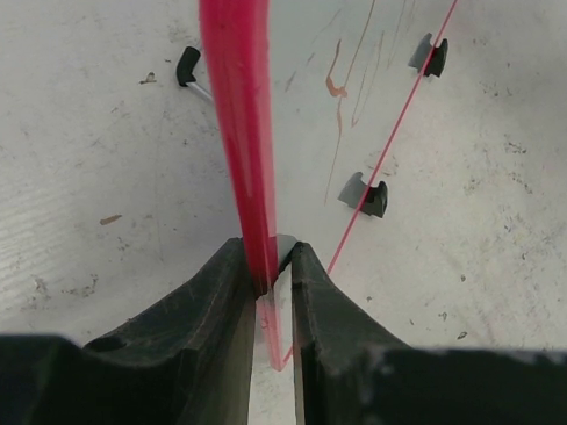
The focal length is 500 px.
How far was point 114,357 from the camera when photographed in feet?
0.219

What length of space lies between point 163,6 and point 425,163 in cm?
23.2

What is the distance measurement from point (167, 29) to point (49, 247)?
0.157 meters

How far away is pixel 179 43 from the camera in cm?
32.8

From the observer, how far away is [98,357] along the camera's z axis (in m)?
0.041

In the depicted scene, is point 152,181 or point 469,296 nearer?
point 152,181

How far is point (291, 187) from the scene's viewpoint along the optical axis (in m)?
0.346

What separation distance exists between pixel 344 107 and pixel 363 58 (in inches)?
1.92

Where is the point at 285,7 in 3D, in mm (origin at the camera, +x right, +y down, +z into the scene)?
(1, -152, 367)

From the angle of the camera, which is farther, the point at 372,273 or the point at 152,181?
the point at 372,273

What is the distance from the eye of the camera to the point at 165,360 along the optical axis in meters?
0.062

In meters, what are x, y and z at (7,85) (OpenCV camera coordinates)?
(-0.154, -0.071, 0.278)

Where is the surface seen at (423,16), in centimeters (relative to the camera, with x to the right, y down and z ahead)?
(12.3, -17.2, 43.2)

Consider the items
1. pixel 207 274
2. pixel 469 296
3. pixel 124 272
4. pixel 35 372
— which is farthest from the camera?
pixel 469 296

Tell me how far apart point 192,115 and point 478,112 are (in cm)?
26.4

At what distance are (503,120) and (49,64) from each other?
1.247 feet

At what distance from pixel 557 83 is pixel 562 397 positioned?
0.560 m

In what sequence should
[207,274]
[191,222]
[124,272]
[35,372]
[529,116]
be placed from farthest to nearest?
[529,116] → [191,222] → [124,272] → [207,274] → [35,372]

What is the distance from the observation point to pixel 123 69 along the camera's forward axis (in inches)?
12.14

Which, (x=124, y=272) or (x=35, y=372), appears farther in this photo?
(x=124, y=272)

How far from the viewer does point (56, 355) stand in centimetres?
3.6

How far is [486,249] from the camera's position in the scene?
422 mm

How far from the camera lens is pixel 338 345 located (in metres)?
0.075
